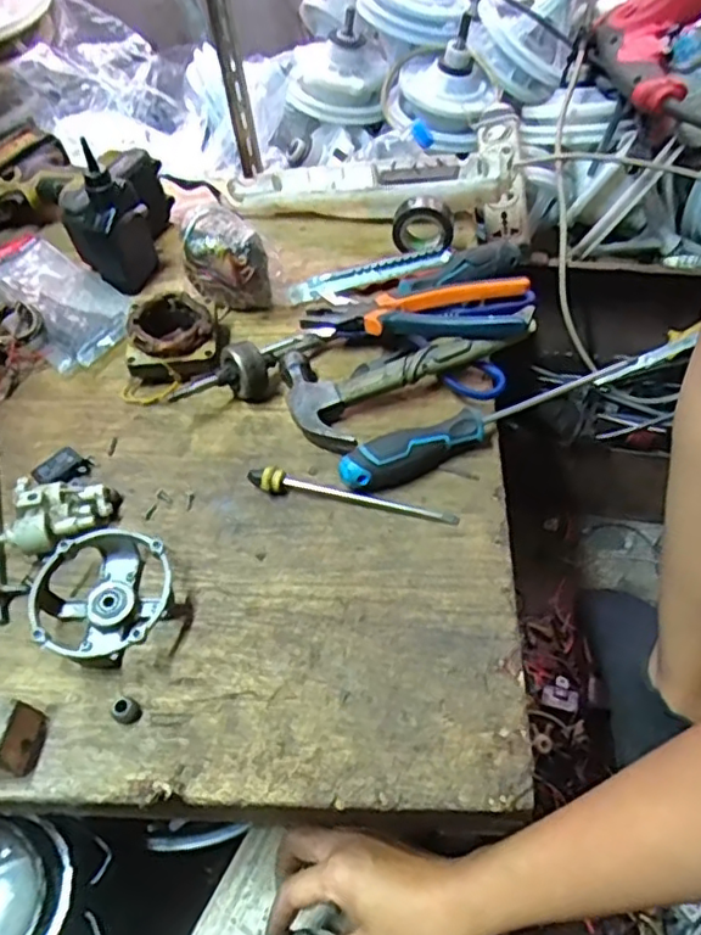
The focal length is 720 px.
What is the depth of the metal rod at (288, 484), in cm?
53.2
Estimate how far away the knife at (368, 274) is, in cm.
67.5
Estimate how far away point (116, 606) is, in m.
0.466
